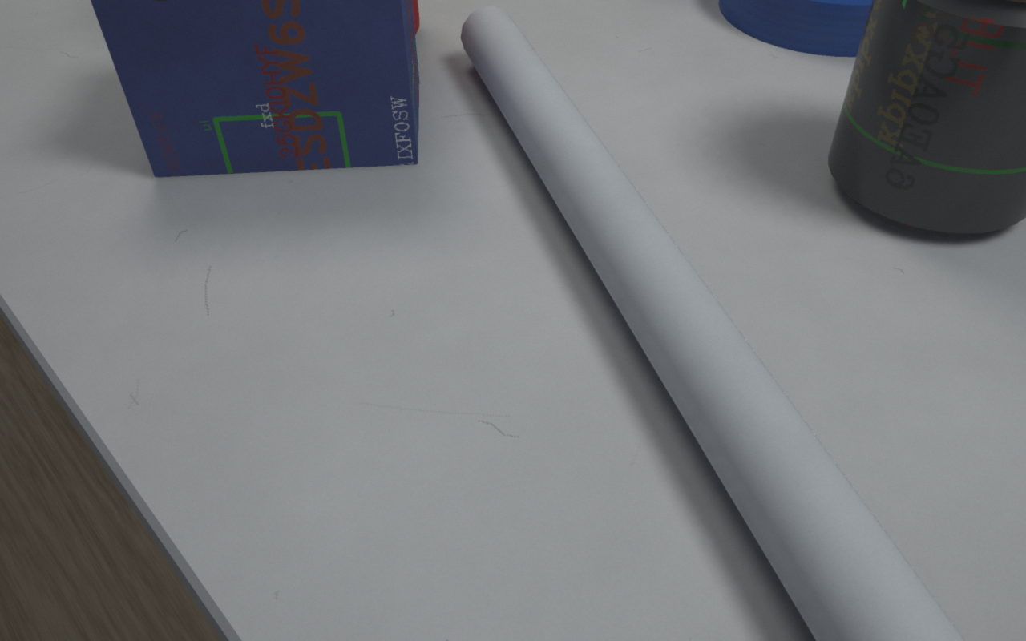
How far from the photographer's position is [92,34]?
41.0cm

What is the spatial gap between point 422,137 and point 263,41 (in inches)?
2.94

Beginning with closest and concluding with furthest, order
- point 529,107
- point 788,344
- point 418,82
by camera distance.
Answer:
point 788,344, point 529,107, point 418,82

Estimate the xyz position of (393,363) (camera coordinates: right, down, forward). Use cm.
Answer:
(-3.5, 1.3, 24.8)

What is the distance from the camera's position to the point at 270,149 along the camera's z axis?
0.31 meters

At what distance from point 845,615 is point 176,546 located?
0.15 m

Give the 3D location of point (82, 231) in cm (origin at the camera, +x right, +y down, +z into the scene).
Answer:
(-15.1, -3.1, 29.6)

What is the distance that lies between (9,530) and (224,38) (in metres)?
1.12

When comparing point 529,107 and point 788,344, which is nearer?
point 788,344

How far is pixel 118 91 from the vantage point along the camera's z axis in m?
0.37

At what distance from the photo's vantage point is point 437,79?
373 mm

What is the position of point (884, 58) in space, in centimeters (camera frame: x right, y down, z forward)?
(11.6, -8.2, 26.3)

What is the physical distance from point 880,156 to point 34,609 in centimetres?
115.7

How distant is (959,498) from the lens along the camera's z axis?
0.21 metres

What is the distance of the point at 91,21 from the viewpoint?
42.1 centimetres

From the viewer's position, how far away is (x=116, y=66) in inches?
11.33

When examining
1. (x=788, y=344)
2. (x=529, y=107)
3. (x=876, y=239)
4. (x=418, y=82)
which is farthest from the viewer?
(x=418, y=82)

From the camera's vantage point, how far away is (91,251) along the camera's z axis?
11.33 inches

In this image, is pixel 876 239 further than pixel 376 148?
No

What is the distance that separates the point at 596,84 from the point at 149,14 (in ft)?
0.59

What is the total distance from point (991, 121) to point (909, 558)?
0.14m

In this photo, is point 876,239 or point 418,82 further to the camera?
point 418,82

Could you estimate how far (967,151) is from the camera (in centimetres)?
25.9
